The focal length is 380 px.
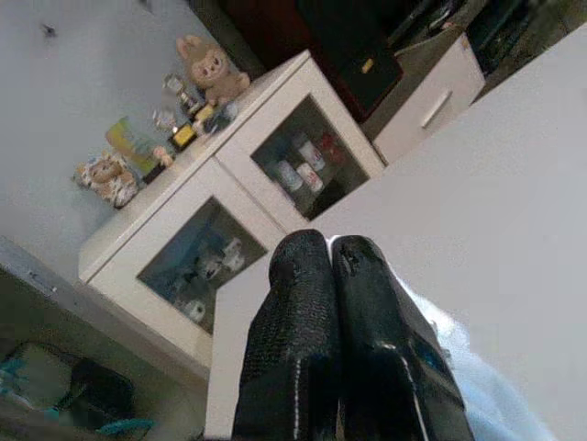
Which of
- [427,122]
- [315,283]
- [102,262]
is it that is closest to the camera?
[315,283]

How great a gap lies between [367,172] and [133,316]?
751 millimetres

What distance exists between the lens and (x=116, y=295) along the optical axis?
81.2cm

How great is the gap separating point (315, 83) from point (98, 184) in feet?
2.255

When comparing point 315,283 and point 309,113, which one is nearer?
point 315,283

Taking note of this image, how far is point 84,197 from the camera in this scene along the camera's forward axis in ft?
3.700

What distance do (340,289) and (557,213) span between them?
400mm

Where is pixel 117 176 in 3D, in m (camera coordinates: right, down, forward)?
(-0.524, -0.132, 1.094)

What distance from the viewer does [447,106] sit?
1.332 metres

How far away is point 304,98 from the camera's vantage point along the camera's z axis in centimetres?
103.2

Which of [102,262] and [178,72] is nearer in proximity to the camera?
[102,262]

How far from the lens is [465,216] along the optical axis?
459mm

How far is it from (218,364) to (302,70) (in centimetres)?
76.0

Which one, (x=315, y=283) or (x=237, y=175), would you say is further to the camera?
(x=237, y=175)

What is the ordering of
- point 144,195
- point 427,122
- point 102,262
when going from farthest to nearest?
point 427,122 > point 144,195 > point 102,262

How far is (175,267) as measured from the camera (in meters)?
0.906

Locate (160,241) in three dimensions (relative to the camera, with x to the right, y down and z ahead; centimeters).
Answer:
(-30.7, 4.5, 85.0)

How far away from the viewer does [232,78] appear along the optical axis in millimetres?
1230

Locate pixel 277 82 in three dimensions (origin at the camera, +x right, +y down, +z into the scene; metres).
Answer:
(-0.047, -0.359, 0.958)

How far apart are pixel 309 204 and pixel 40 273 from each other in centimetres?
82.2

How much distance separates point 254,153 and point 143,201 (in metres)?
0.305

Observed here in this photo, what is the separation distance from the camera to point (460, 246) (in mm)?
430

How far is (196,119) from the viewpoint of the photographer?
1176mm
